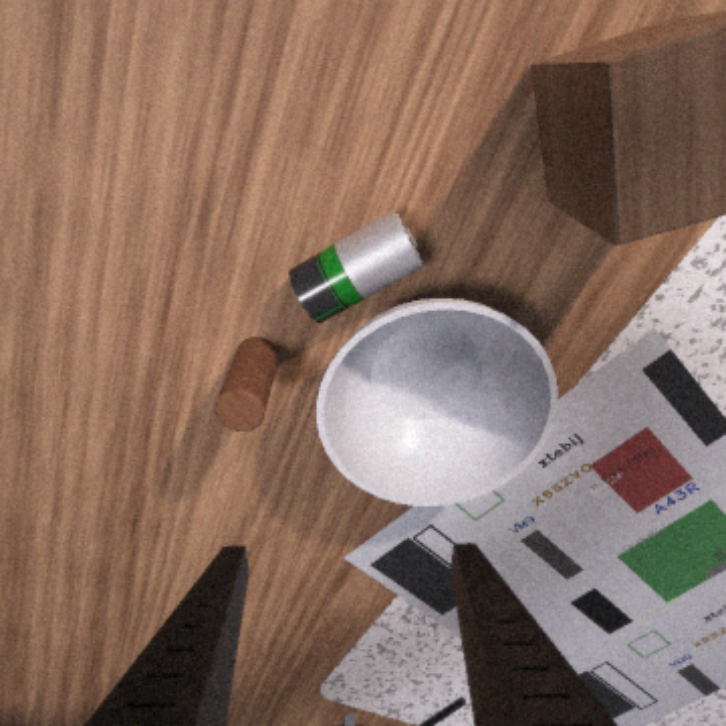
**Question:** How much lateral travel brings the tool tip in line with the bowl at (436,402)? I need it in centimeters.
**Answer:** From here, 4.2 cm right.

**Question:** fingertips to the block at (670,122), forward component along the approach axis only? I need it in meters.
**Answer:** About 0.093 m.

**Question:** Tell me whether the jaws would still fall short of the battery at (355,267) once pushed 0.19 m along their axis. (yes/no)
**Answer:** No

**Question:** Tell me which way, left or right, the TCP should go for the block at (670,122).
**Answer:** For the block at (670,122), it's right.

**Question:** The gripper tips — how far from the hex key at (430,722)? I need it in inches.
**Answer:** I estimate 15.0 in.

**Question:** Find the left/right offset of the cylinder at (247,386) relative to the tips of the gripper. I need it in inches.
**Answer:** 1.6 in left or so.

